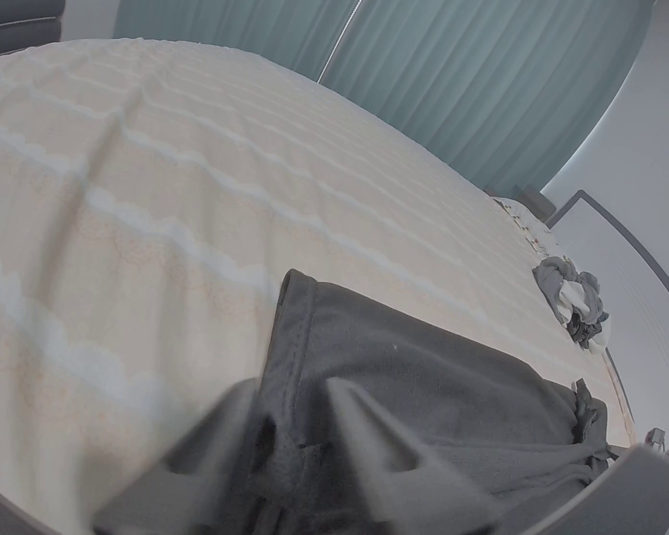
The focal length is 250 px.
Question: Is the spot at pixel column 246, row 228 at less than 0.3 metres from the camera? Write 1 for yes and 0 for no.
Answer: 1

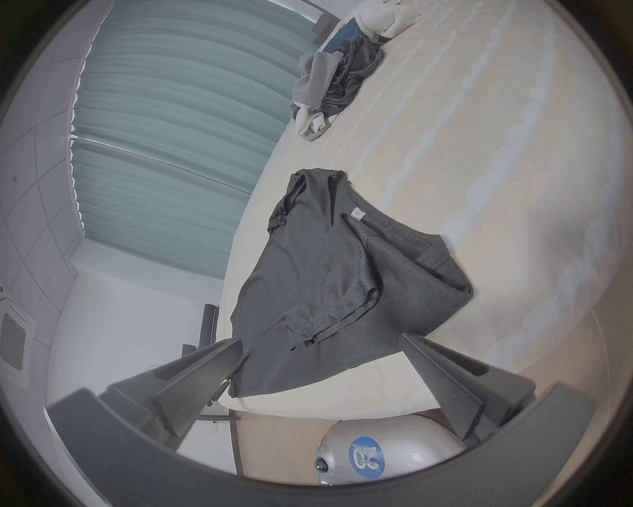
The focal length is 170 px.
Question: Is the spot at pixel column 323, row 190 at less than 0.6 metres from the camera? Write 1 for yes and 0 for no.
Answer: 1

